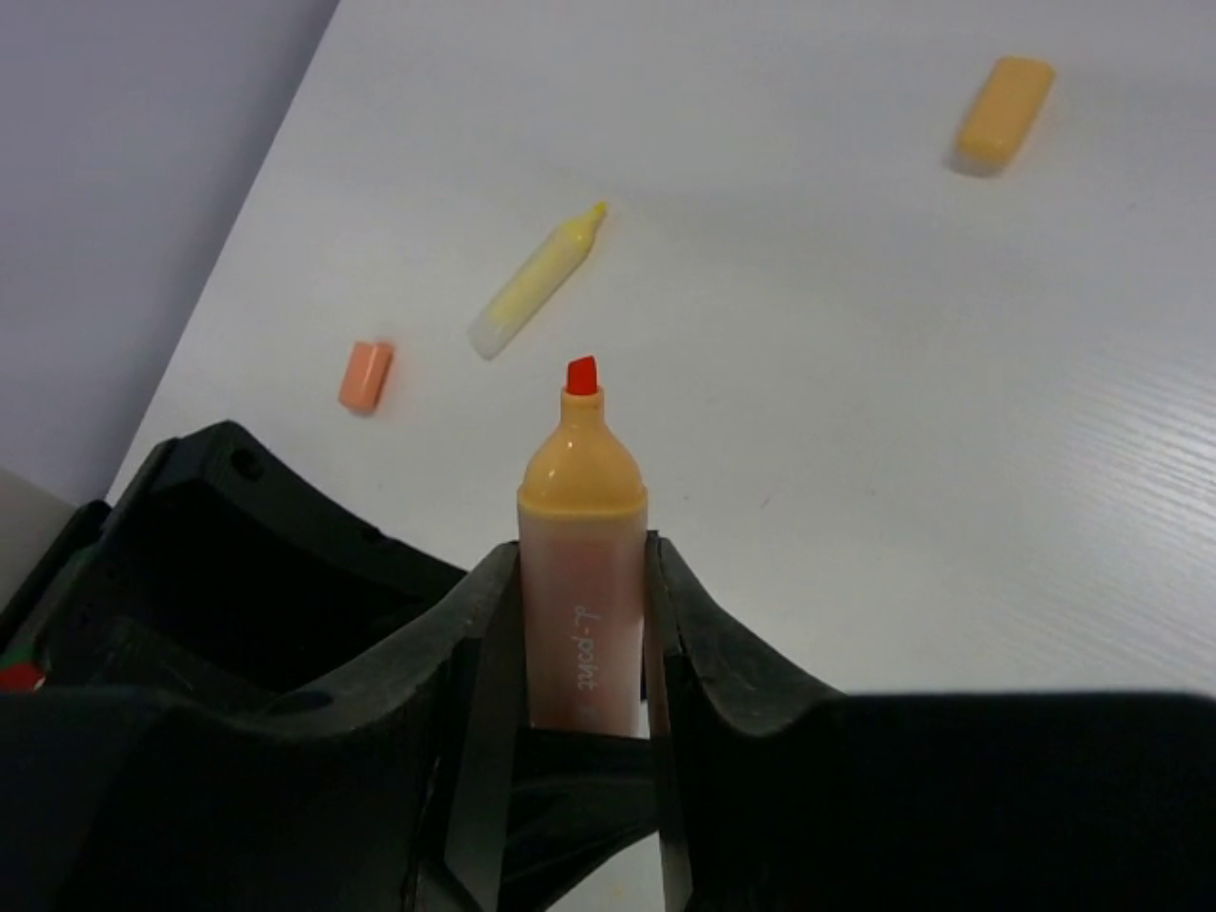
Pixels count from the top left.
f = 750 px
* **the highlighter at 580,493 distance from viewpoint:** 0.129 metres
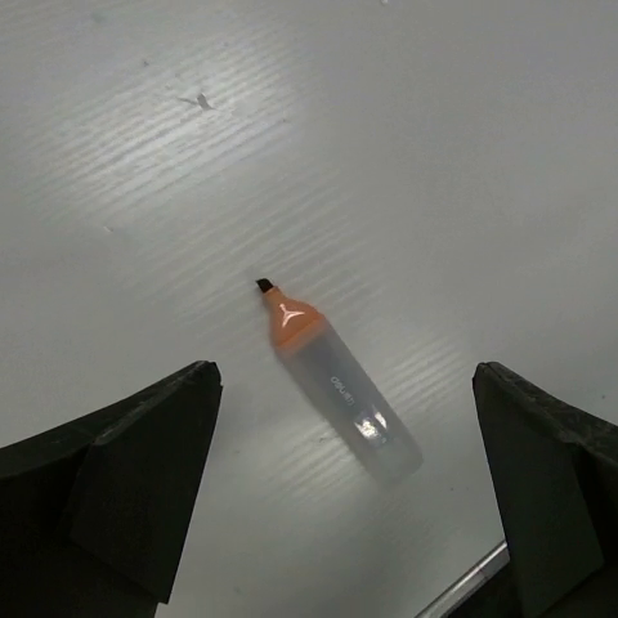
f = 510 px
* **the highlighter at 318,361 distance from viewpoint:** 0.199 metres
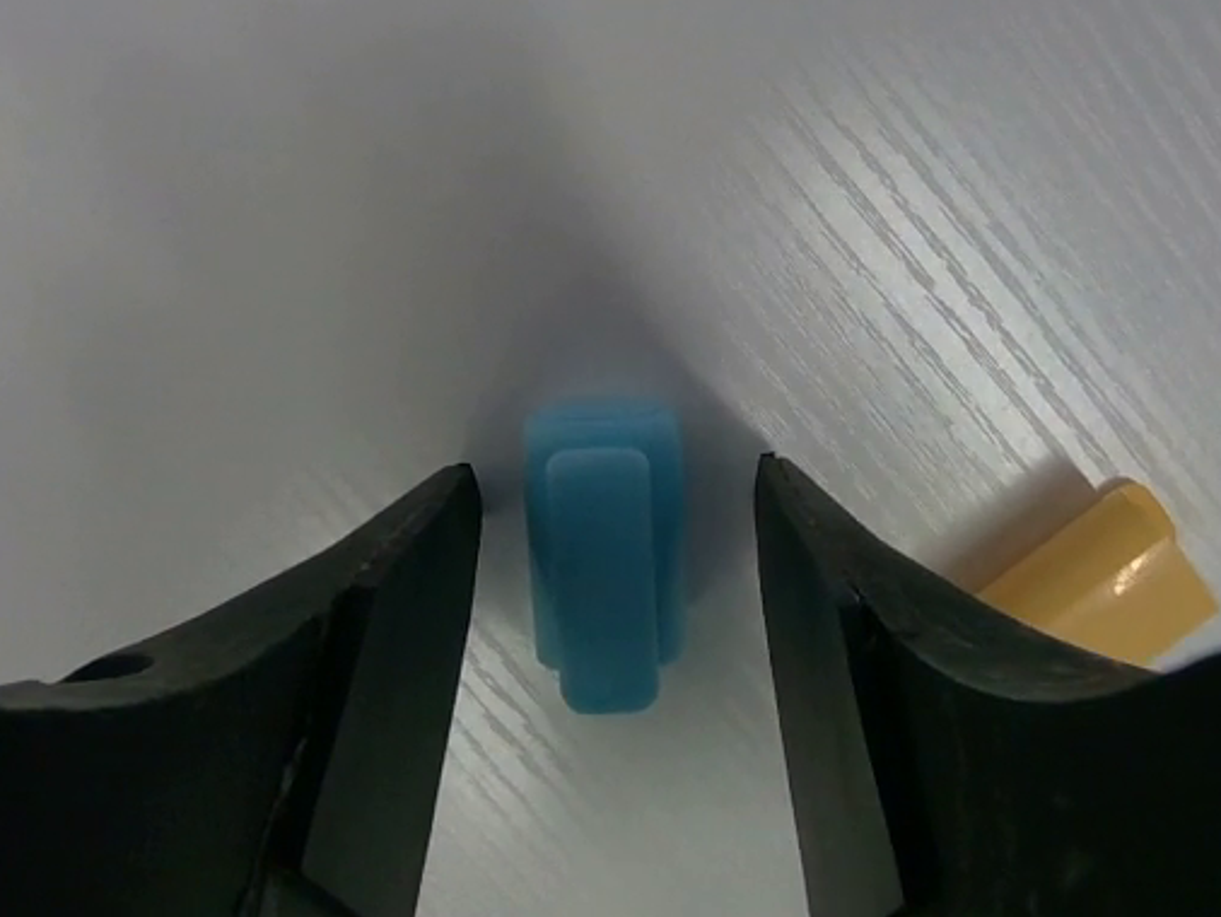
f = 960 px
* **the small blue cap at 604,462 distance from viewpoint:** 0.133 metres
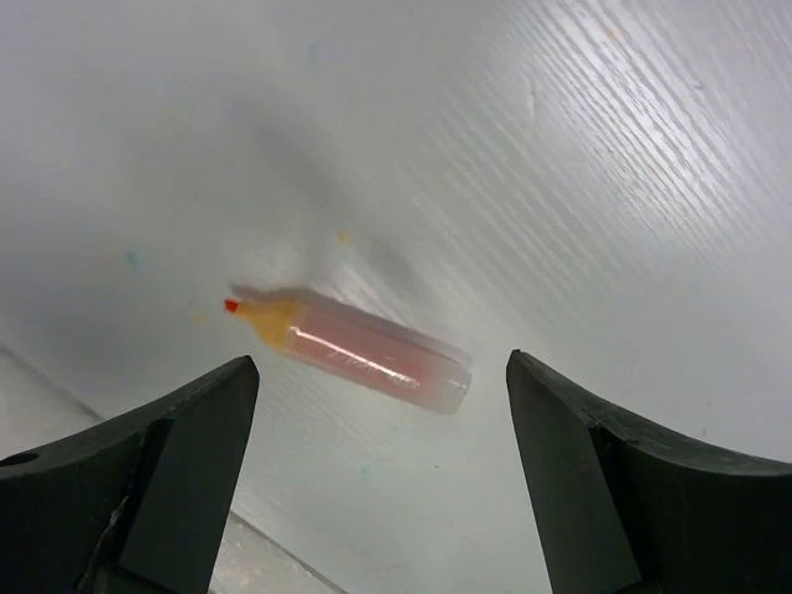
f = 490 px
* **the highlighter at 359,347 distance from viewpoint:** 0.201 metres
